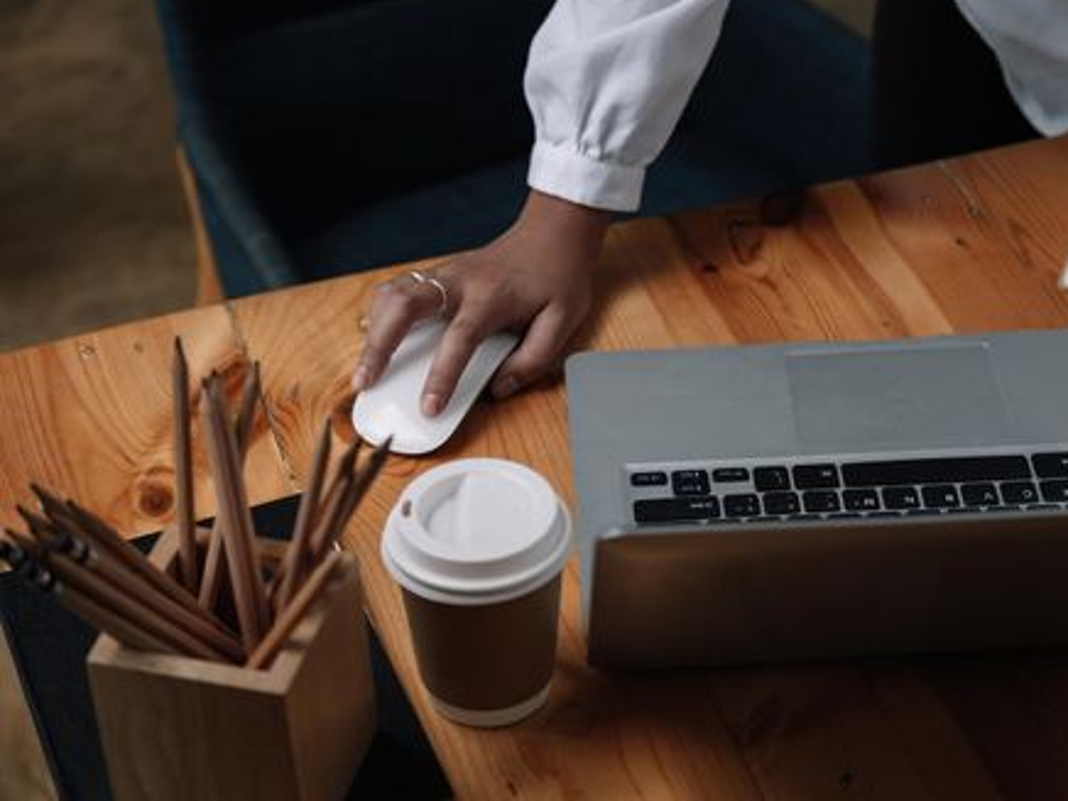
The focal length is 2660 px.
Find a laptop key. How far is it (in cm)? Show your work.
Position in the image: (936, 471)
Edge pixels: (843, 473), (1030, 466)
Apparent span = √((1030 − 843)² + (473 − 466)²) = 187 px
True span ≈ 9.1 cm
Depth = focal length × true span ÷ apparent span = 2660 × 9.1 ÷ 187 = 129.4 cm
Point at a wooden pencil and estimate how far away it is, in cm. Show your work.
Position in the image: (233, 518)
Edge pixels: (209, 380), (255, 645)
Apparent span = √((255 − 209)² + (645 − 380)²) = 269 px
True span ≈ 11.0 cm
Depth = focal length × true span ÷ apparent span = 2660 × 11.0 ÷ 269 = 108.8 cm
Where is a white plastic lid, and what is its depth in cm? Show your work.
Position in the image: (476, 532)
Edge pixels: (383, 545), (569, 520)
Apparent span = √((569 − 383)² + (545 − 520)²) = 188 px
True span ≈ 8.1 cm
Depth = focal length × true span ÷ apparent span = 2660 × 8.1 ÷ 188 = 114.6 cm
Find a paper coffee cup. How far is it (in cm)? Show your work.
Position in the image: (481, 584)
Edge pixels: (471, 459), (491, 726)
Apparent span = √((491 − 471)² + (726 − 459)²) = 268 px
True span ≈ 11.6 cm
Depth = focal length × true span ÷ apparent span = 2660 × 11.6 ÷ 268 = 115.1 cm
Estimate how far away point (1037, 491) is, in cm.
129.8
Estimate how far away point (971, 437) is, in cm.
133.2
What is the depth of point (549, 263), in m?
1.44
